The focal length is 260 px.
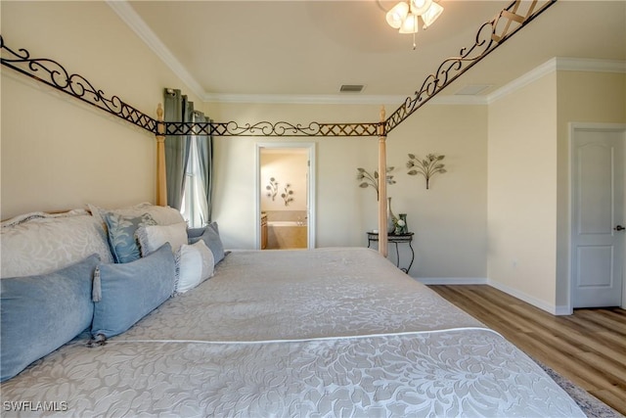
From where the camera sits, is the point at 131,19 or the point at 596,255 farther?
the point at 596,255

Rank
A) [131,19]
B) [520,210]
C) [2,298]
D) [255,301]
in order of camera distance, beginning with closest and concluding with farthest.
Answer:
[2,298] → [255,301] → [131,19] → [520,210]

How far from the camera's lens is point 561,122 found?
284 cm

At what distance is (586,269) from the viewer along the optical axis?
2945 mm

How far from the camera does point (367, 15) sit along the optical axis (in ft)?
6.74

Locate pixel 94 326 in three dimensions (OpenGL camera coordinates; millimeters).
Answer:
(-757, -406, -905)

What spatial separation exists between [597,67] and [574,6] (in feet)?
4.59

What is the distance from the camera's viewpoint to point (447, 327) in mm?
958

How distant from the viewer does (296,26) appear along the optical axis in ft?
7.24

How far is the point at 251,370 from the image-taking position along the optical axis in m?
0.74

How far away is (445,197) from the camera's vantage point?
3848 millimetres

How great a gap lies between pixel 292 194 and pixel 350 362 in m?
6.13

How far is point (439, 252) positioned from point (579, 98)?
234 centimetres

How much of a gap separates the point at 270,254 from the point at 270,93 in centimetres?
243

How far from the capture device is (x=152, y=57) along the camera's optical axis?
2.36 metres

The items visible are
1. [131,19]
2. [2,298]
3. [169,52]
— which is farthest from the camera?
[169,52]

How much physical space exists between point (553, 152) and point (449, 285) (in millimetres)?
2101

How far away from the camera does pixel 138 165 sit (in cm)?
216

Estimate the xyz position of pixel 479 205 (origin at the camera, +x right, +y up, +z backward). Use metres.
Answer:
(2.47, 0.06, -3.86)

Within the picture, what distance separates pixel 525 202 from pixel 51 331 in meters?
4.24

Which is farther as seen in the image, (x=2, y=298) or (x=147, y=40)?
(x=147, y=40)

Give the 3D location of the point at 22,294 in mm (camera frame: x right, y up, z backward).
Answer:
(-806, -236, -724)

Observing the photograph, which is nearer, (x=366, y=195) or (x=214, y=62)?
(x=214, y=62)
